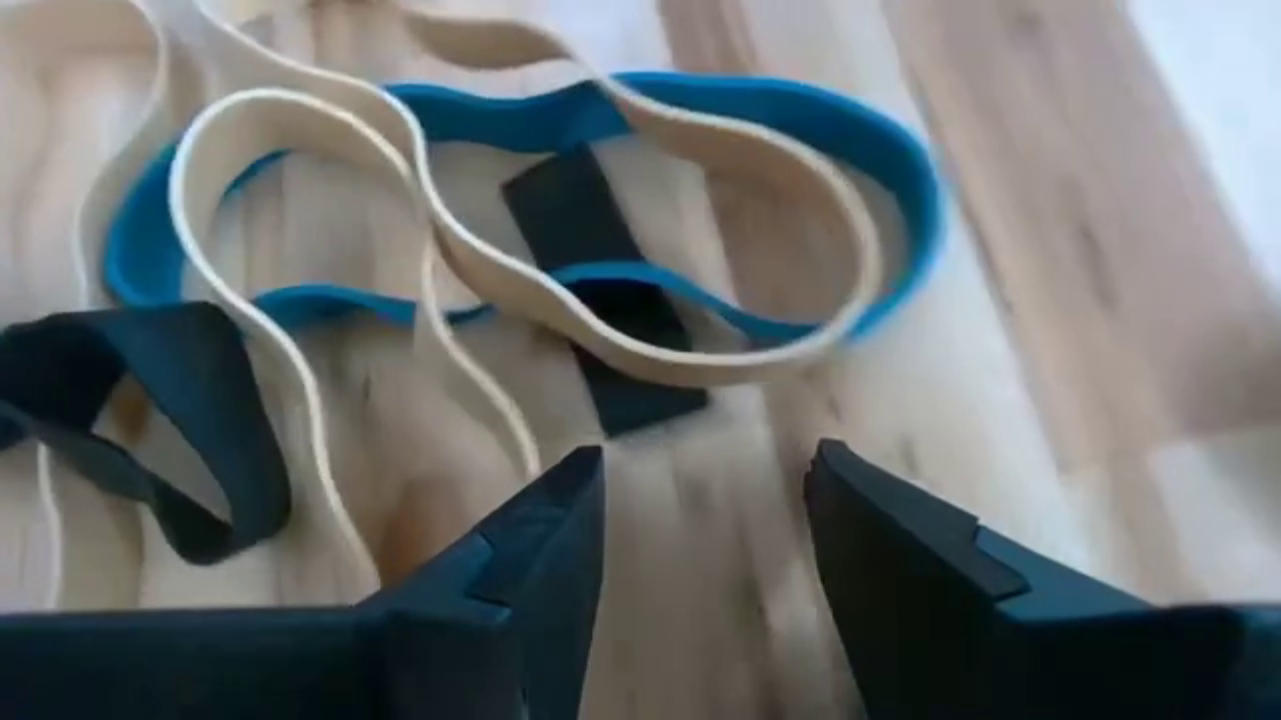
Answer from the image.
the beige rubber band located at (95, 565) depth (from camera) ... 122 mm
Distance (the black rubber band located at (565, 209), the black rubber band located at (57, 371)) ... 93 mm
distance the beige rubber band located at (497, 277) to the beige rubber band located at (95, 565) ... 96 mm
